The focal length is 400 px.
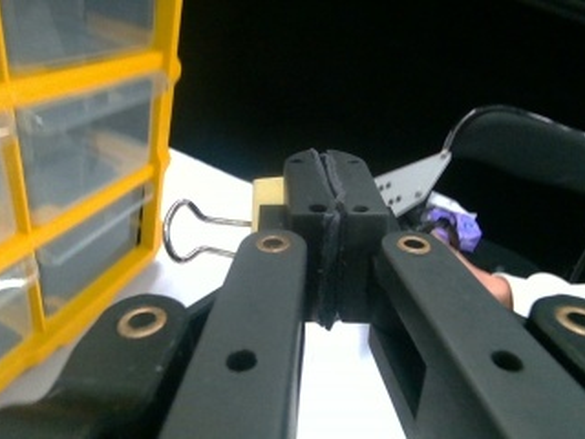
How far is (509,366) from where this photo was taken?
0.055 metres

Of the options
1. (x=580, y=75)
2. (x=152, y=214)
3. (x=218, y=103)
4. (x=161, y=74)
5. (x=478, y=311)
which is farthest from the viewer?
(x=218, y=103)

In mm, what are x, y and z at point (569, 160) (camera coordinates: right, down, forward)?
(710, -152, 1006)

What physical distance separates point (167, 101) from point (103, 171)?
0.077 meters

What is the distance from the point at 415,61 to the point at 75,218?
1.122 m

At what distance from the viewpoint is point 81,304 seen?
0.325m

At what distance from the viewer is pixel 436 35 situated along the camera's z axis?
3.647ft

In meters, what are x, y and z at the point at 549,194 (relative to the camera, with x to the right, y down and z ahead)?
(0.741, -0.071, 1.134)

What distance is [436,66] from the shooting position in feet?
3.774

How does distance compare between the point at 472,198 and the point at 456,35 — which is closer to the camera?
the point at 456,35

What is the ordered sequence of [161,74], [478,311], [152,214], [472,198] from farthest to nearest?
[472,198]
[152,214]
[161,74]
[478,311]

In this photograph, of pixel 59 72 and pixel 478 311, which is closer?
pixel 478 311

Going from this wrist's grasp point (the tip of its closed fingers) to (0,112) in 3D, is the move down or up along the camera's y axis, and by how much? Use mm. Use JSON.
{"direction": "up", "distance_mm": 48}

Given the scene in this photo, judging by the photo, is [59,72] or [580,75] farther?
[580,75]

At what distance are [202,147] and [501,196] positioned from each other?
1.053 m

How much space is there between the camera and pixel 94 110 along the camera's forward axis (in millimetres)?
240

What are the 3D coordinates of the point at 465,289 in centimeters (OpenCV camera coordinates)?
(2.9, 1.2, 6.7)

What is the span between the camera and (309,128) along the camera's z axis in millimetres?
1354

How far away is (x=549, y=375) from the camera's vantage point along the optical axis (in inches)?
2.00

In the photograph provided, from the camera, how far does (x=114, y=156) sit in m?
0.298

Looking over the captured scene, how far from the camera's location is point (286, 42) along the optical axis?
1249 mm

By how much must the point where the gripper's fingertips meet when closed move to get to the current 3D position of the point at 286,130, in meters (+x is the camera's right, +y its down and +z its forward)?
(-0.027, -0.304, 1.276)

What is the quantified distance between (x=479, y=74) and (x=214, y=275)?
1.045 metres

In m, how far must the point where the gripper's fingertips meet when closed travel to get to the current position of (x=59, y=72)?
0.191

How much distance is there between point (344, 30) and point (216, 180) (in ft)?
2.718

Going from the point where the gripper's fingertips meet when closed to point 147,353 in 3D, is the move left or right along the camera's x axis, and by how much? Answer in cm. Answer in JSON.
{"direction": "left", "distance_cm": 2.6}

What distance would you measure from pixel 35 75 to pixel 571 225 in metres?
1.343
